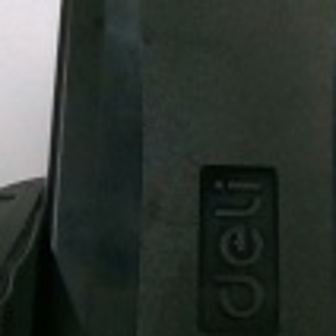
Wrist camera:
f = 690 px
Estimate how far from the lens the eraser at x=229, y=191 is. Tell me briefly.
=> 0.077 meters from the camera.
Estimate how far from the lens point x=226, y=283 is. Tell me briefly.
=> 0.075 meters from the camera.
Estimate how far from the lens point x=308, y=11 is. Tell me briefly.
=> 0.081 meters from the camera.
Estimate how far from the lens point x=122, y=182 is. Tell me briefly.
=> 0.077 meters from the camera.
